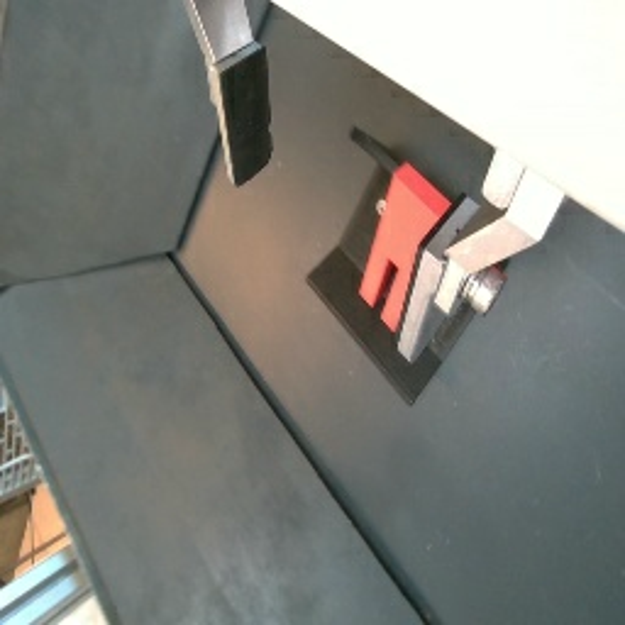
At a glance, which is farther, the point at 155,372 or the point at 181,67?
the point at 155,372

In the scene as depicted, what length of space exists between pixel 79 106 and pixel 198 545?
1.150 ft

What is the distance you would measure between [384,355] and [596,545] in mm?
181

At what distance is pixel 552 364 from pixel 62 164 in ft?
1.594

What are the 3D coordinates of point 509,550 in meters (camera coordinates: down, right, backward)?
(0.144, 0.164, -0.303)

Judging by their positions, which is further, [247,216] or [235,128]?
[247,216]

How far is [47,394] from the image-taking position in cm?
40.8

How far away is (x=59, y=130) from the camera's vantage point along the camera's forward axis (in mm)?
393

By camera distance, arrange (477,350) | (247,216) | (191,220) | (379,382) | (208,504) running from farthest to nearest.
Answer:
(191,220), (247,216), (208,504), (379,382), (477,350)

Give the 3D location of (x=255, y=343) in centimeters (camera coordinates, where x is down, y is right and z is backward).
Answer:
(2.5, -5.5, -41.9)

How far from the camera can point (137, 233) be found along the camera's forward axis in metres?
0.449

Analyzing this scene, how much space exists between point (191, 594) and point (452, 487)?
245 mm

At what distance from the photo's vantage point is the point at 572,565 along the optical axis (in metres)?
0.281

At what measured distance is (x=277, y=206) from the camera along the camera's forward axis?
15.29 inches

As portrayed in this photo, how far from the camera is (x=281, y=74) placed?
1.218 feet

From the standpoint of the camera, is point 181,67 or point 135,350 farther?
point 135,350

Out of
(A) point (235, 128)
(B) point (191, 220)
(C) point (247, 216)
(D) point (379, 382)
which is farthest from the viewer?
(B) point (191, 220)

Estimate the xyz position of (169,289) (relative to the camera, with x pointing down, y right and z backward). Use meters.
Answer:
(-0.021, -0.162, -0.456)

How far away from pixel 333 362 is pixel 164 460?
187 mm

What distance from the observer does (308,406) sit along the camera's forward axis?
15.36 inches

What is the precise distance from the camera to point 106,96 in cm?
38.5

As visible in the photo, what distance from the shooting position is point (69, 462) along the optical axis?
1.261 ft

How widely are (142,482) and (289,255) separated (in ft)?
0.740
